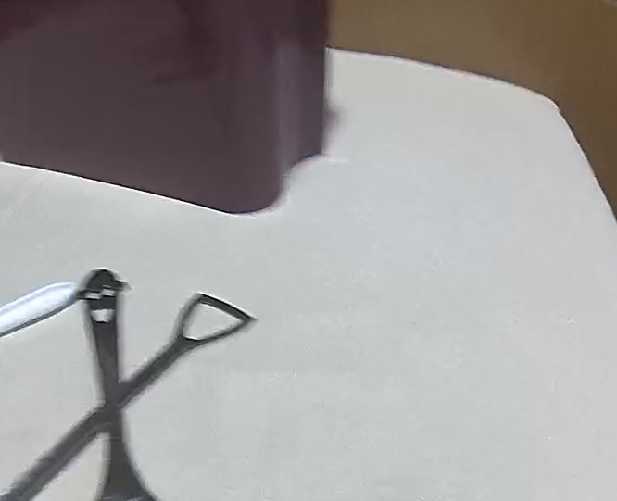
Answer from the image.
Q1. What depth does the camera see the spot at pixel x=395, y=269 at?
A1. 22.0cm.

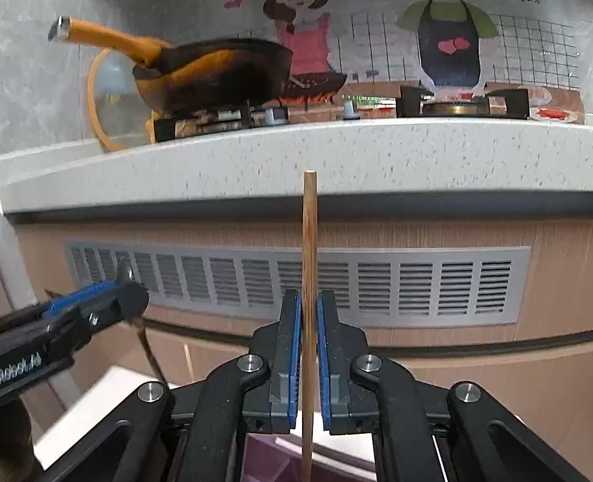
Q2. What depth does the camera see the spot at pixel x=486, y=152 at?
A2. 20.1cm.

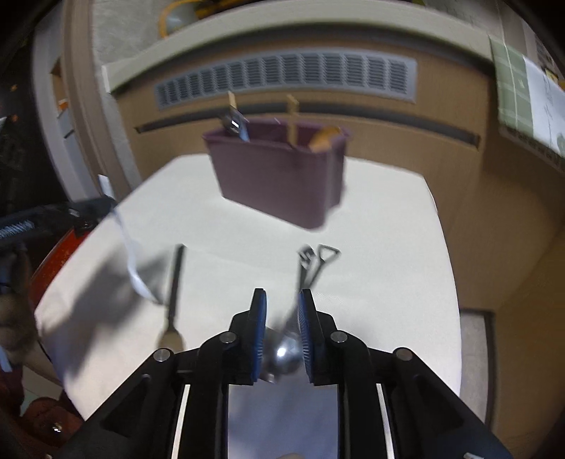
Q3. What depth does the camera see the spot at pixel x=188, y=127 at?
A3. 45.9cm.

